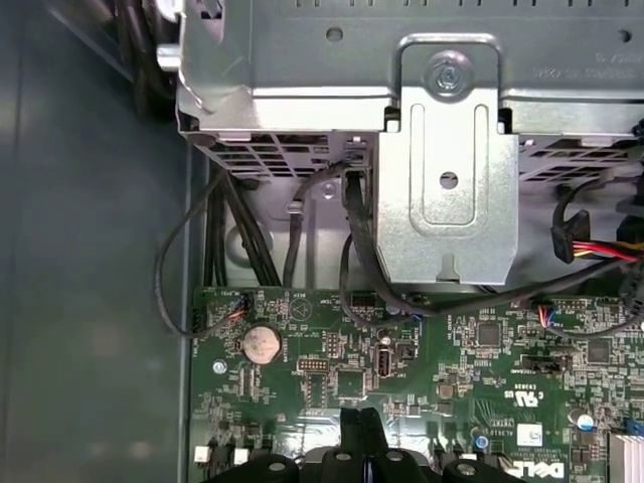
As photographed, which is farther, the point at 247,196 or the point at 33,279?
the point at 247,196

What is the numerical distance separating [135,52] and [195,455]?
0.184 metres

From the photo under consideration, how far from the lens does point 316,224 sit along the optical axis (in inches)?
9.22

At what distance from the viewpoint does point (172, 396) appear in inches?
8.06

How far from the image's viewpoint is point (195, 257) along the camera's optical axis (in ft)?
0.753

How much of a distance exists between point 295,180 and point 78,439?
15.8 cm

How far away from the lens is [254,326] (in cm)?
21.4

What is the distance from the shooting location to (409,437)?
0.214 meters

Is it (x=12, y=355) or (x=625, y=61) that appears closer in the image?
(x=12, y=355)

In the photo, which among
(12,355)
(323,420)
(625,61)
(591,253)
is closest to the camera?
(12,355)

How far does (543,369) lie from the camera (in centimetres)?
20.7

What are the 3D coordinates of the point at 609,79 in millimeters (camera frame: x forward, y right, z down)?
(135, 98, -57)

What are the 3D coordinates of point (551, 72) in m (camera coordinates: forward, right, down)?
(0.135, 0.079, -0.060)

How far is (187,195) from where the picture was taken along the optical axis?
21.6cm

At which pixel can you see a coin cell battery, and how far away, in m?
[263,343], 0.213 m

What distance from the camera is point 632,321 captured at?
0.201 meters

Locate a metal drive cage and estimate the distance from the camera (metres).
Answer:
[443, 171], 0.137 metres

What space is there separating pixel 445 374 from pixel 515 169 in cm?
12.4

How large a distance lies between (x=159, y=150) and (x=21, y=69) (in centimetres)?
8.0
